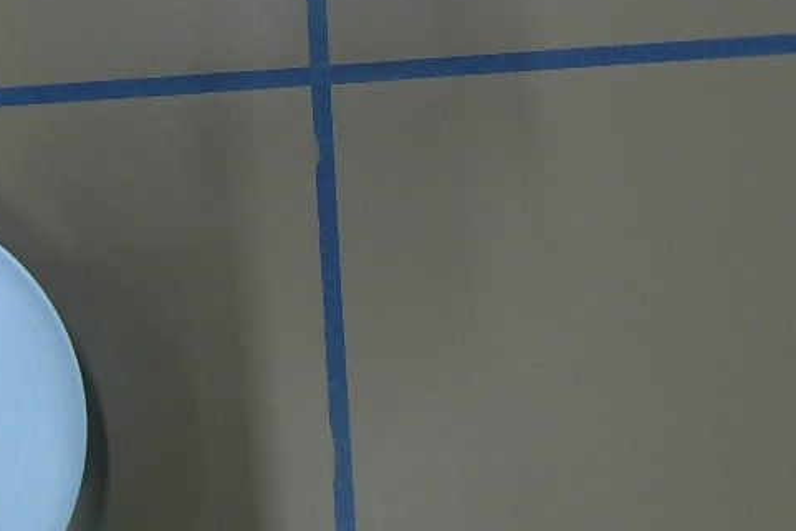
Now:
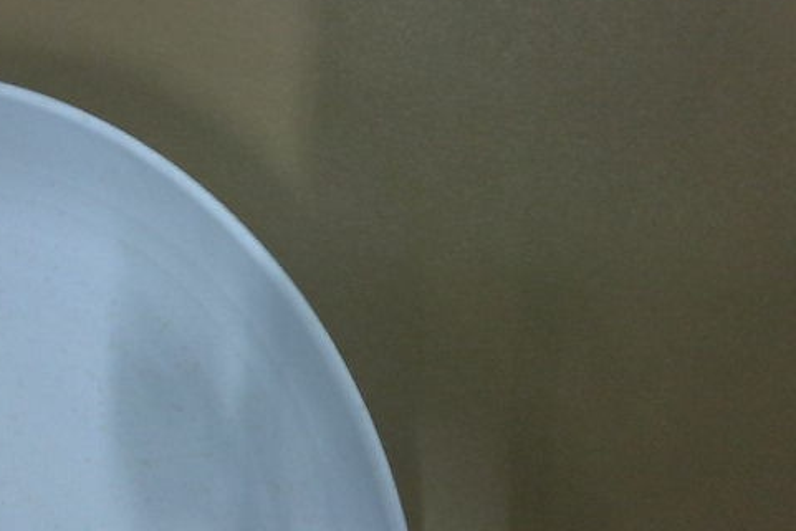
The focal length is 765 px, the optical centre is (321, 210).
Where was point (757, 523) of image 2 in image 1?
[233, 338]
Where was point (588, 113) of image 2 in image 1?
[156, 179]
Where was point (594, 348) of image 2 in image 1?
[166, 277]
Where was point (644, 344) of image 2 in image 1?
[185, 273]
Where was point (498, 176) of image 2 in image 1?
[121, 209]
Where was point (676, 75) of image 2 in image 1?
[189, 160]
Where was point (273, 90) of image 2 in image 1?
[21, 180]
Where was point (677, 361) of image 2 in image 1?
[198, 278]
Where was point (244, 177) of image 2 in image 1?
[11, 221]
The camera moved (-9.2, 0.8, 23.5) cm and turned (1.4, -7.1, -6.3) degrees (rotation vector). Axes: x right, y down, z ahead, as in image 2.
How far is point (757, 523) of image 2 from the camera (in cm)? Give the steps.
Same point in image 1: (233, 338)
Lens distortion: small
Corrected for the turn = (233, 338) rotated by (-1.4, 7.1, 6.3) degrees = (313, 351)
Disparity in x = 313 - 757 = -444 px
Pixels from centre = 313 - 321 = -8 px
Depth = (focal length * move right - pixels from centre * move ahead) / disparity = (765 * (-9.2) - (-8) * 23.5) / (-444) = (-7038 - (-188)) / (-444) = -6850 / (-444) = 15.4 cm
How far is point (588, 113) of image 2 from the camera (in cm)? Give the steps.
Same point in image 1: (156, 179)
Lens distortion: small
Corrected for the turn = (156, 179) rotated by (-1.4, 7.1, 6.3) degrees = (256, 186)
Disparity in x = 256 - 588 = -332 px
Pixels from centre = 256 - 321 = -65 px
Depth = (focal length * move right - pixels from centre * move ahead) / disparity = (765 * (-9.2) - (-65) * 23.5) / (-332) = (-7038 - (-1527.5)) / (-332) = -5510.5 / (-332) = 16.6 cm
